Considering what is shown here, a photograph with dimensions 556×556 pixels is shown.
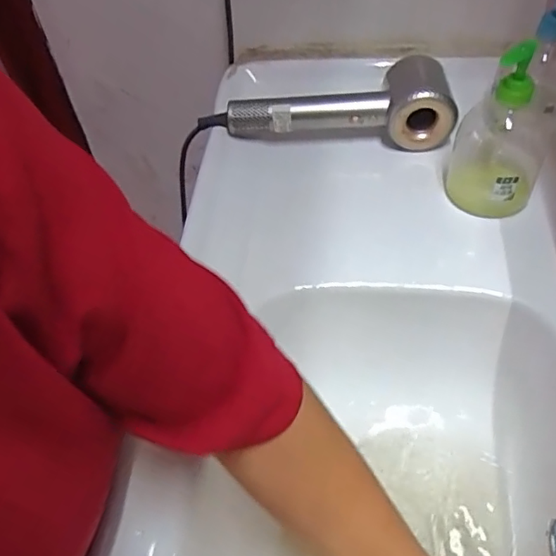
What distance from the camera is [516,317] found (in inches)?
20.53

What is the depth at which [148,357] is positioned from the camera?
283mm

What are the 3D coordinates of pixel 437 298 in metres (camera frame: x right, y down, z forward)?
(0.153, 0.019, 0.541)

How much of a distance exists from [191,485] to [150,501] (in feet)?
0.115

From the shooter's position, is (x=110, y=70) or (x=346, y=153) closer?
(x=346, y=153)

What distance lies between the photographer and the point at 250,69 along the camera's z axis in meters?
0.730

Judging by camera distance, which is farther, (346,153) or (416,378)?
(346,153)

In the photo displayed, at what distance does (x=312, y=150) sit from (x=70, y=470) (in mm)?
509

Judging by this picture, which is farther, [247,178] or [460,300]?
[247,178]

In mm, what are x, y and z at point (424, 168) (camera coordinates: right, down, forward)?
(171, -127, 656)

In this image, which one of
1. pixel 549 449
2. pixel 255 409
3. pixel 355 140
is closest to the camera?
pixel 255 409

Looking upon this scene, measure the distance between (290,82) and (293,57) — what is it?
0.111 feet

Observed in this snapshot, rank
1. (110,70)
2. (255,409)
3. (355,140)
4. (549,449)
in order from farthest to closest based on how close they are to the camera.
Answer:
1. (110,70)
2. (355,140)
3. (549,449)
4. (255,409)

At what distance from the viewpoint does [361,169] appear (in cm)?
68.4

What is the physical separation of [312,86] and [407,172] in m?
0.189

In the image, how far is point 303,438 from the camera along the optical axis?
1.139 feet

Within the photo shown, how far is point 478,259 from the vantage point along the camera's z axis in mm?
622

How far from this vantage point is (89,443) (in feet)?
0.884

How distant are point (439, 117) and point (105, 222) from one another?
47.0cm

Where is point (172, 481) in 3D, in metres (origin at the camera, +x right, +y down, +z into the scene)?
(-0.078, 0.151, 0.418)

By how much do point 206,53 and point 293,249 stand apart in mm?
291

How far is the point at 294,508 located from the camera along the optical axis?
0.347m

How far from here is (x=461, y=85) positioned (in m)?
0.736
